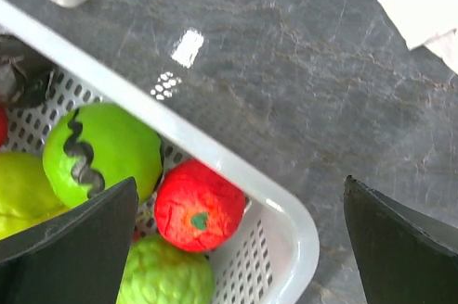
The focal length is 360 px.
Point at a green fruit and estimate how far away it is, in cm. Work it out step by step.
Location: (98, 146)
Opposite edges: (42, 158), (159, 150)
Apparent size = sqrt((159 - 42)^2 + (158 - 150)^2) = 117 px
True size: about 7.5 cm
Depth = focal length * true size / apparent size = 360 * 7.5 / 117 = 23.1 cm
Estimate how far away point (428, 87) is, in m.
0.272
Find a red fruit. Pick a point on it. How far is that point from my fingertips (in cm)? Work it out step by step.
Where the fingertips would meet: at (239, 189), depth: about 14.9 cm
Red fruit: at (200, 207), depth: about 23.7 cm
Ahead = object depth - fingertip depth = 23.7 - 14.9 = 8.8 cm
Right of the fingertips: about -2.7 cm
Down from the fingertips: about 2.4 cm
Straight-line distance = sqrt(ahead^2 + right^2 + down^2) = sqrt(8.8^2 + (-2.7)^2 + 2.4^2) = 9.5 cm
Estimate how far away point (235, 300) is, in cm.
24.6
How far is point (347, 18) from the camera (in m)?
0.274
